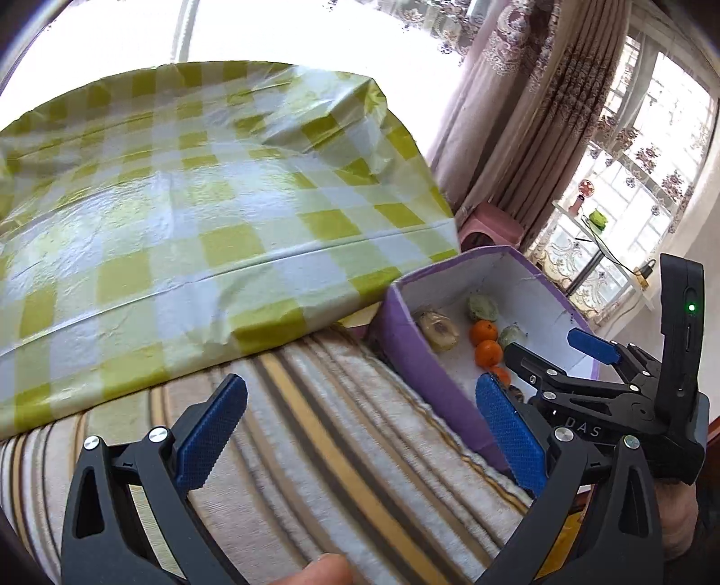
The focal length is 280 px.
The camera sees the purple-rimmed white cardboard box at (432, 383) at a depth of 21.8 centimetres.
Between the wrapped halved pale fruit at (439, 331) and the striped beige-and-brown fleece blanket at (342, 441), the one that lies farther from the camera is the wrapped halved pale fruit.
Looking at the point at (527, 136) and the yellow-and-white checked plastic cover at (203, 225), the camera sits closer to the yellow-and-white checked plastic cover at (203, 225).
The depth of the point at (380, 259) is 28.8 centimetres.
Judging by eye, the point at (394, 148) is 38.7 centimetres from the camera.
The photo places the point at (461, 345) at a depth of 39.1 centimetres.
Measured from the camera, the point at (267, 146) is 42.2 centimetres away.
